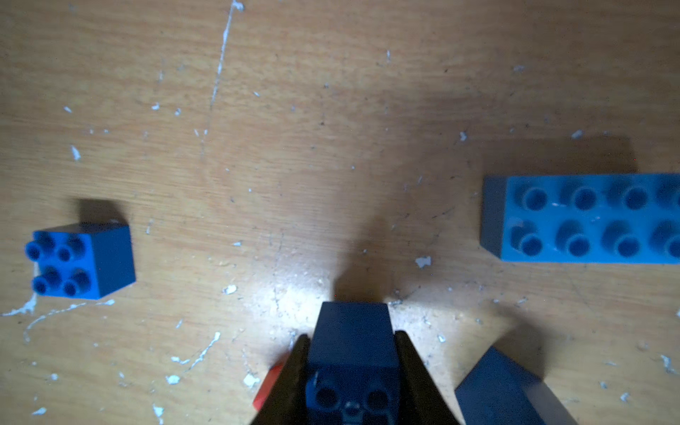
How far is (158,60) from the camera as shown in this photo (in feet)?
0.38

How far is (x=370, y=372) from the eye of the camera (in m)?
0.07

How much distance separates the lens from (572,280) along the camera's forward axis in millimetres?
110

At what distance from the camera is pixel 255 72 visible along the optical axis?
111 millimetres

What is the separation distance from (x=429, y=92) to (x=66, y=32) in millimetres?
178

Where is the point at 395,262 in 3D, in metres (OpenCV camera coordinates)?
(0.025, 0.024, 0.117)

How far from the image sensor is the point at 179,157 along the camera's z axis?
0.396 feet

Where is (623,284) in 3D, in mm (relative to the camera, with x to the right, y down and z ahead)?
(127, 31, 108)

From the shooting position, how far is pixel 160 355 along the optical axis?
140 mm

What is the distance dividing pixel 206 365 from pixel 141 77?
147 mm

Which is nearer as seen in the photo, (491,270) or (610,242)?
(610,242)

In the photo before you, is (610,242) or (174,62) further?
(174,62)

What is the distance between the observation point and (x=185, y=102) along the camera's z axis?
11.6 cm

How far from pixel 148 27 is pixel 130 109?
3.7 cm

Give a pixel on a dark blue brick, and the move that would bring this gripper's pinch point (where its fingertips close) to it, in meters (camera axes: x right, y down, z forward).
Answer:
(507,390), offset (0.068, 0.019, 0.004)

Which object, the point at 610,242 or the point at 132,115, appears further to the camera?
the point at 132,115

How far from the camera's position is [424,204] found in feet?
0.37
